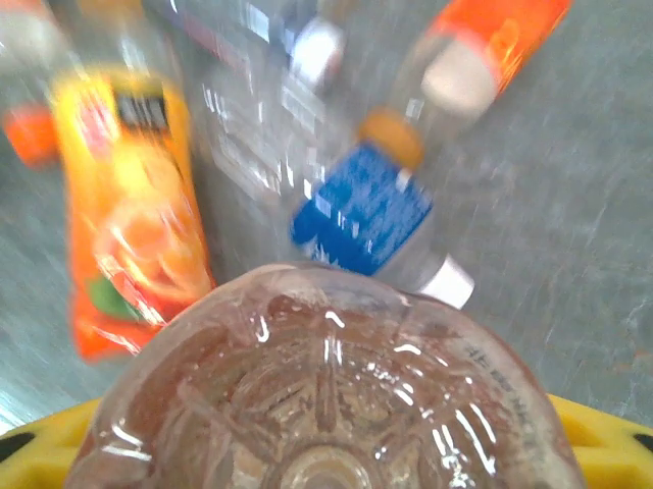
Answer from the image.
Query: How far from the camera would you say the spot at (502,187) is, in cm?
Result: ~25.4 centimeters
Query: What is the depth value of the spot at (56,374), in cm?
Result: ~20.6 centimeters
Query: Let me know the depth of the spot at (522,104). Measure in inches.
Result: ~10.5 inches
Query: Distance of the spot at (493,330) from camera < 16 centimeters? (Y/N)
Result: N
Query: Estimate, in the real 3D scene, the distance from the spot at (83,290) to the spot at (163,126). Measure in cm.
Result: ~8.0 centimeters
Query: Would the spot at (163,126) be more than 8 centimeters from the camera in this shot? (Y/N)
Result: Y
